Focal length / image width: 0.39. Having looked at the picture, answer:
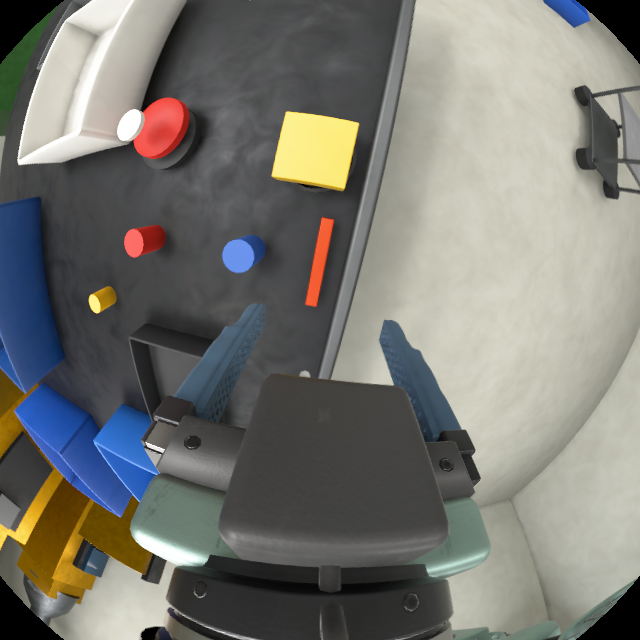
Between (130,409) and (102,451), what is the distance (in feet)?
0.514

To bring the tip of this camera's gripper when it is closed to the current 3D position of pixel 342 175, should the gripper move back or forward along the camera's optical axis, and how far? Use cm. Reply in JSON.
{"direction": "forward", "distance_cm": 8.7}

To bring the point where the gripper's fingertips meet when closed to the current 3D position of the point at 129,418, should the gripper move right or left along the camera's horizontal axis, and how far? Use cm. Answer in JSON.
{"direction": "left", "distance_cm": 51.7}

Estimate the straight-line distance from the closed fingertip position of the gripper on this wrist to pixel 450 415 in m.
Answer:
0.104

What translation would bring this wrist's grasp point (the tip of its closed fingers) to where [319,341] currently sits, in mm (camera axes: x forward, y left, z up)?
(242, 3, -34)

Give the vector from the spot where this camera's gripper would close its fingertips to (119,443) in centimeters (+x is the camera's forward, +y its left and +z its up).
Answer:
(24.6, 49.9, -30.4)

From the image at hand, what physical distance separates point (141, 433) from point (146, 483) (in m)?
0.395

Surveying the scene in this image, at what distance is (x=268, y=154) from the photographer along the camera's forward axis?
0.289m

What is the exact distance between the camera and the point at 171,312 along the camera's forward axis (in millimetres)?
398

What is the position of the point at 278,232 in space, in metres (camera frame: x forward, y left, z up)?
(0.338, 0.060, 0.126)

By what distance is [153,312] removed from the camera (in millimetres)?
400

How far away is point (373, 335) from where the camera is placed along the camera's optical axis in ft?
4.462

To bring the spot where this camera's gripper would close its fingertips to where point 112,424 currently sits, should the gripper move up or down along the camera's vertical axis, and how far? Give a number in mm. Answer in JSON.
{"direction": "down", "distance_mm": 275}

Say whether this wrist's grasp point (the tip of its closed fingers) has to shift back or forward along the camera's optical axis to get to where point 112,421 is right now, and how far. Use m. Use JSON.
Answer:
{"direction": "forward", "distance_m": 0.289}

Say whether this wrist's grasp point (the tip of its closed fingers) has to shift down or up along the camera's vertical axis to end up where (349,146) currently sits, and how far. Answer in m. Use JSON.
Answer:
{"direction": "up", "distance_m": 0.206}

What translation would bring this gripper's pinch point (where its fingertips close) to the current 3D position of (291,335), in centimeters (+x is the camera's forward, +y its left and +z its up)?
(23.9, 5.0, -2.4)

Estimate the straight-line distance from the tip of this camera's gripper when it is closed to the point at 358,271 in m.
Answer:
0.200

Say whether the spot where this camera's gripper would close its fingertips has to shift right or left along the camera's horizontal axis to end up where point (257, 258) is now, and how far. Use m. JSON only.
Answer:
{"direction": "left", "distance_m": 0.086}

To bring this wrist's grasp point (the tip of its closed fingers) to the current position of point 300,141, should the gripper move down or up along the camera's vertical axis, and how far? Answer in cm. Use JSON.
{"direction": "up", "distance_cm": 21.3}
